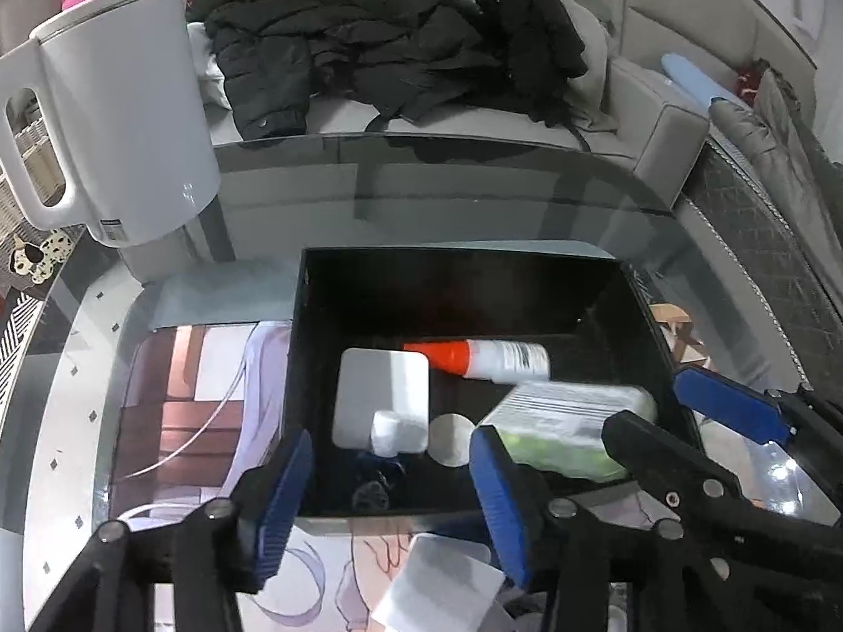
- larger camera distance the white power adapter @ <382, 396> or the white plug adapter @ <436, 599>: The white power adapter.
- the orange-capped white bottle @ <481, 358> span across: 2.1 centimeters.
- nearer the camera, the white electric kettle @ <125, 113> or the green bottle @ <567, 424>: The green bottle.
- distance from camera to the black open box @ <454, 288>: 19.1 centimeters.
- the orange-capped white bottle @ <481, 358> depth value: 19.9 centimeters.
